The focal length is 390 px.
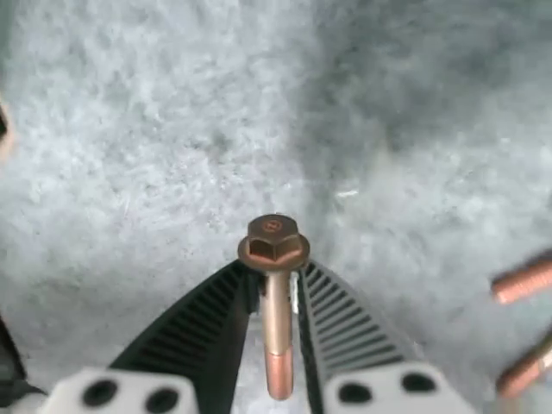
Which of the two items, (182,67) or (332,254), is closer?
(182,67)

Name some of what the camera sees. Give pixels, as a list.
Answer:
- copper bolt (274, 303)

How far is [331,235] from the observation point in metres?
0.154

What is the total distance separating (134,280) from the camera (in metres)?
0.169

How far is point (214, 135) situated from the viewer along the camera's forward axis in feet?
0.455

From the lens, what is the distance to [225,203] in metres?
0.151

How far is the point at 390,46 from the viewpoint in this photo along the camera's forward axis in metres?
0.123

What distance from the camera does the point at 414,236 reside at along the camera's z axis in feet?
0.505

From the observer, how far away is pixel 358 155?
14.0 cm

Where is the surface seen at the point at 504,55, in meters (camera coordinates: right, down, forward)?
(0.072, -0.047, 0.123)

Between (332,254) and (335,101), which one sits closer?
(335,101)

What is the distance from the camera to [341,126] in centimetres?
13.5

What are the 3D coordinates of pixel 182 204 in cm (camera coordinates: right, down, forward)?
(-3.6, 0.0, 15.2)

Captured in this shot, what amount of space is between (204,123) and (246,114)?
15mm

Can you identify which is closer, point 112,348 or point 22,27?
point 22,27

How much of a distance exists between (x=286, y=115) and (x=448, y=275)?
0.095 metres

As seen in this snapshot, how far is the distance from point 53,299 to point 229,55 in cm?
13.3

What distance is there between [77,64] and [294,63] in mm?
73
